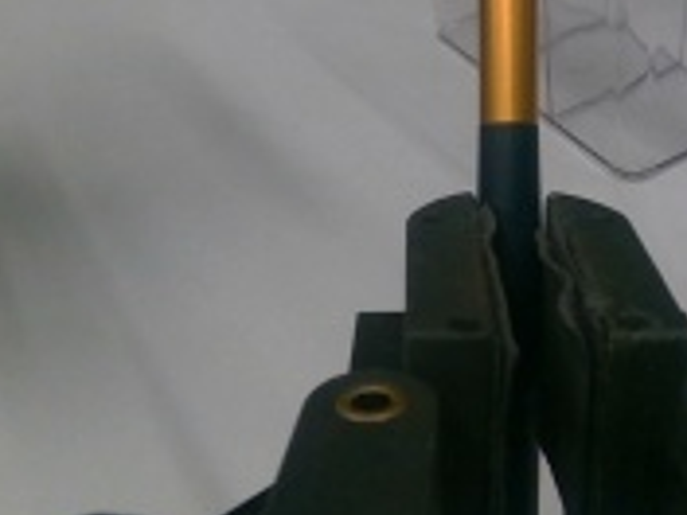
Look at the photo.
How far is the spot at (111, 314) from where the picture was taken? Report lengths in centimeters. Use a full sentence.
The spot at (111, 314) sits 26.0 centimeters from the camera.

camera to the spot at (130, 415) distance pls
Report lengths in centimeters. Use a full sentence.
Seen from the camera, the spot at (130, 415) lies at a depth of 23.0 centimeters.

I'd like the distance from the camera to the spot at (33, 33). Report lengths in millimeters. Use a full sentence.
Looking through the camera, the spot at (33, 33) is about 403 millimeters away.

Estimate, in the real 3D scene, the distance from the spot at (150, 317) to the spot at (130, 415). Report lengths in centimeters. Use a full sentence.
The distance of the spot at (150, 317) from the spot at (130, 415) is about 3.4 centimeters.

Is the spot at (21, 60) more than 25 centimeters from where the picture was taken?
Yes

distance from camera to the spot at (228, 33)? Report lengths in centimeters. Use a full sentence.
The spot at (228, 33) lies at roughly 37.3 centimeters from the camera.

